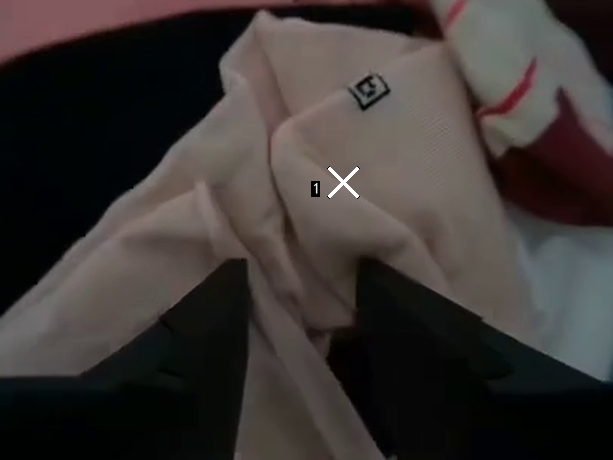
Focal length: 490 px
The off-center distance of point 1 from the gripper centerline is 0.006 m right.
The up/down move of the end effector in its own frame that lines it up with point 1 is 0.026 m up.
